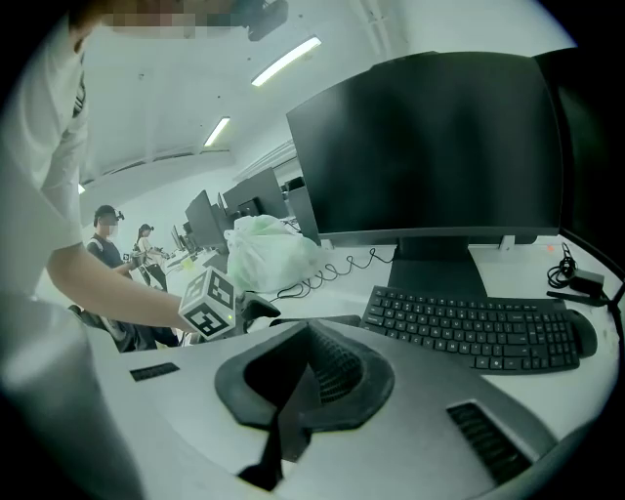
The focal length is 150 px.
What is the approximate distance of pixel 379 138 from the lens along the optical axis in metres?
0.210

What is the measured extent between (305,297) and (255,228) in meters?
0.274

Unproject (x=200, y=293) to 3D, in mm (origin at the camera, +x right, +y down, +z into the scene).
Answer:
(-150, 62, 167)

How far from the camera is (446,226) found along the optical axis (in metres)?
0.209

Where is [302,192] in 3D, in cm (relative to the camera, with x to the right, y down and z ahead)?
(-3.6, -19.2, 50.4)

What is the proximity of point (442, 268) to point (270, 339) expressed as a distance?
0.400 m

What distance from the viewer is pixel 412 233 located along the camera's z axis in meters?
0.251

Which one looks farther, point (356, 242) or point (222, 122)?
point (222, 122)

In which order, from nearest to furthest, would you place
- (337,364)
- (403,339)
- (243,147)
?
(337,364)
(403,339)
(243,147)

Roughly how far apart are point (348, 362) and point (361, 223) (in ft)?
0.915

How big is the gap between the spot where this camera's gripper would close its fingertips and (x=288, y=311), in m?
0.278

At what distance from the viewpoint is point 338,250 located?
0.545 meters

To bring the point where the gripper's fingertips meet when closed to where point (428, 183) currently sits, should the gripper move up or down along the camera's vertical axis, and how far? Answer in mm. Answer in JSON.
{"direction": "up", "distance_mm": 161}

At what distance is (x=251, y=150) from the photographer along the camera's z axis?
3.781m

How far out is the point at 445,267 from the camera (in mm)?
287

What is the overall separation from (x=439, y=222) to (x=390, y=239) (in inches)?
9.02

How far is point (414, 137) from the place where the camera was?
17.9 centimetres

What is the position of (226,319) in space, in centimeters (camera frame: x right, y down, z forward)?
(-12.2, 10.3, 18.0)

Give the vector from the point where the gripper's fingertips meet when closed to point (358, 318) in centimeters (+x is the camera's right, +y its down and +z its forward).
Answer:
(10.0, 9.0, 16.5)

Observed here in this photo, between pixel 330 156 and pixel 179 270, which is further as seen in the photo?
pixel 179 270

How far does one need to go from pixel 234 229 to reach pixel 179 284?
2.642ft

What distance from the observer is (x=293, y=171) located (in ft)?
13.023

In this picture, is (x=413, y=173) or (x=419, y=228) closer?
(x=413, y=173)

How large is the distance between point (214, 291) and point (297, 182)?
390.7cm

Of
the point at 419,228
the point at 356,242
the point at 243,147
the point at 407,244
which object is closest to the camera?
the point at 419,228

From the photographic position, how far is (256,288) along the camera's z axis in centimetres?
43.5

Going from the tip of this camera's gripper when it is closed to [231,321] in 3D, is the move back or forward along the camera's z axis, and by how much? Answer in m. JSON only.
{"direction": "forward", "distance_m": 0.078}
